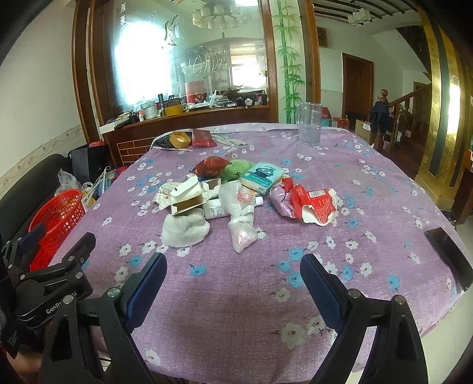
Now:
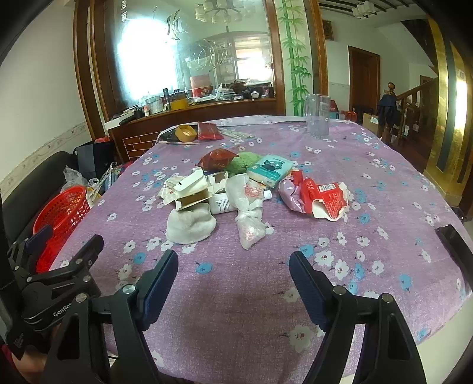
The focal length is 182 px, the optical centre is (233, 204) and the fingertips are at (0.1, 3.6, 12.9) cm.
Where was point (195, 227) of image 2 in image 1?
[190, 231]
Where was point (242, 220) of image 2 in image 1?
[234, 225]
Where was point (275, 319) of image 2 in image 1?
[266, 318]
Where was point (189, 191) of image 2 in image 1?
[184, 196]
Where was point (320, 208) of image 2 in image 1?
[310, 214]
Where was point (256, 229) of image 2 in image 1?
[248, 234]
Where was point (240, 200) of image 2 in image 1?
[233, 205]
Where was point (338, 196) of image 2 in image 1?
[328, 202]
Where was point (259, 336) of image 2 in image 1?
[251, 334]
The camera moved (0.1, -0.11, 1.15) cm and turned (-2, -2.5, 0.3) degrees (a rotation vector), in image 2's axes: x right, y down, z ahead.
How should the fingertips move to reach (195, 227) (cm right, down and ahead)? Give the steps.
Same point in image 1: (190, 231)
Lens distortion: small
Without the rotation = (190, 231) rotated by (2, 2.5, -0.3) degrees = (199, 225)
Parallax in x = 199 - 195 = 4 px, too small to triangulate
Estimated depth ≈ 22.4 cm
Right of the camera = (x - centre x) × depth / focal length = (195 - 233) × 22.4 / 182 = -4.7 cm
Down from the camera = (y - centre y) × depth / focal length = (227 - 204) × 22.4 / 182 = 2.8 cm
From the fingertips = (right, down, depth) - fingertips = (-4.7, 2.8, 22.4) - (0.1, 3.6, 12.9) = (-4.8, -0.8, 9.5) cm
Between the fingers? no
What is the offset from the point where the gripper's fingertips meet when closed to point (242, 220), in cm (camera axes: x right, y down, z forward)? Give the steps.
Same point in image 1: (234, 225)
Lens distortion: small
Without the rotation = (234, 225) rotated by (2, 2.5, -0.3) degrees = (242, 219)
Parallax in y = 219 - 220 = -1 px, too small to triangulate
Estimated depth ≈ 23.5 cm
Right of the camera = (x - centre x) × depth / focal length = (242 - 233) × 23.5 / 182 = 1.2 cm
Down from the camera = (y - centre y) × depth / focal length = (220 - 204) × 23.5 / 182 = 2.1 cm
From the fingertips = (right, down, depth) - fingertips = (1.2, 2.1, 23.5) - (0.1, 3.6, 12.9) = (1.1, -1.5, 10.6) cm
Between the fingers? no
